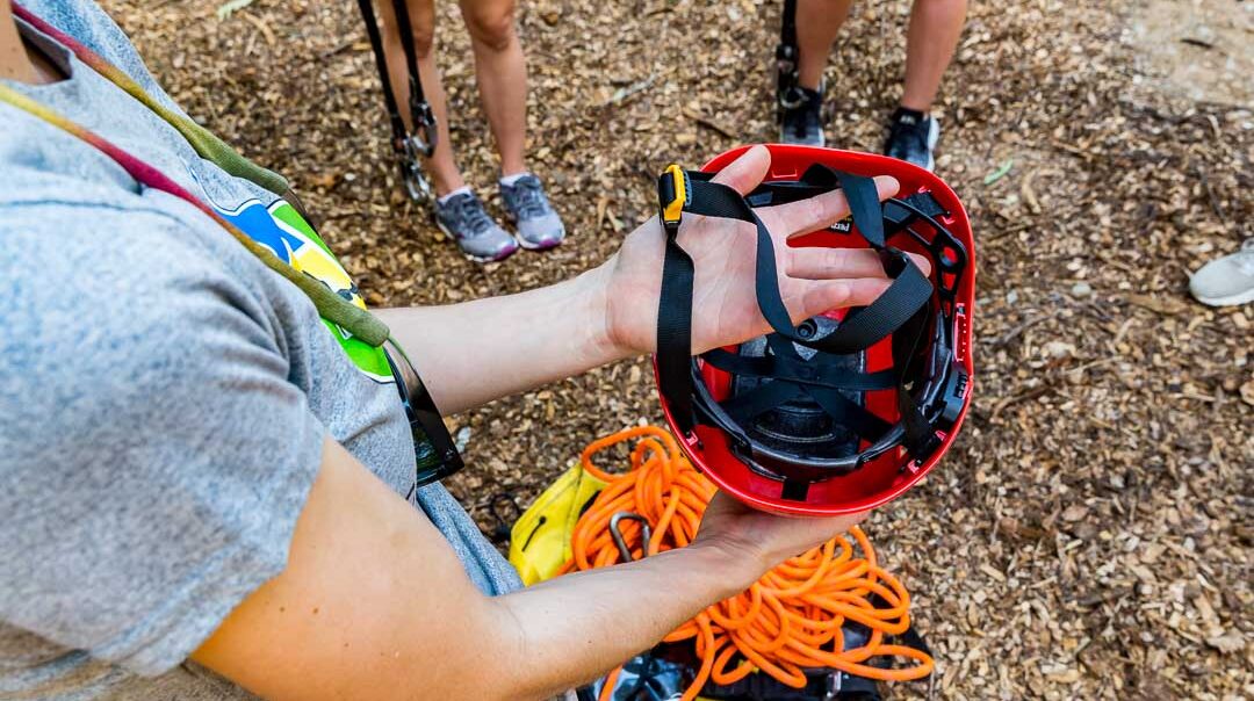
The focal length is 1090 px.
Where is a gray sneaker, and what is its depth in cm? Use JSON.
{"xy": [473, 229], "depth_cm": 239.1}
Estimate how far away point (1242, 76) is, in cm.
240.8
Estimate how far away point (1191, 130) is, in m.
2.304
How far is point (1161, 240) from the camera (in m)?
2.155
